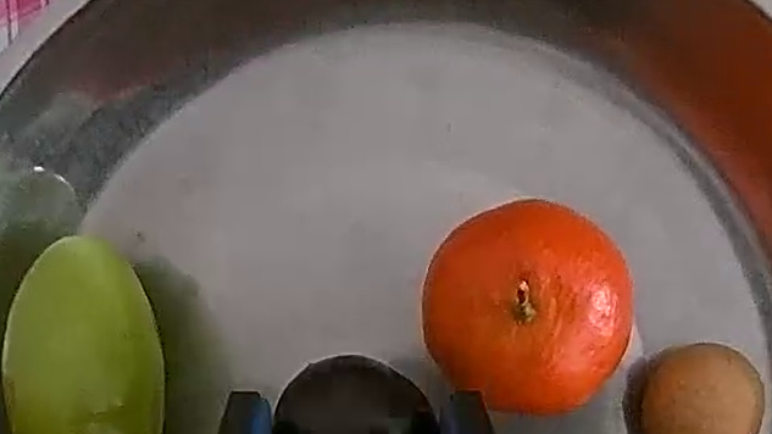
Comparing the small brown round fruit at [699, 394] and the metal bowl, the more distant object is the metal bowl.
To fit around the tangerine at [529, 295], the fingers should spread 3.8 cm.
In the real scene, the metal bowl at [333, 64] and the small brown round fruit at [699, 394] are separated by 10.8 cm, point to point.
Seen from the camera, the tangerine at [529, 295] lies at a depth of 12.2 cm.
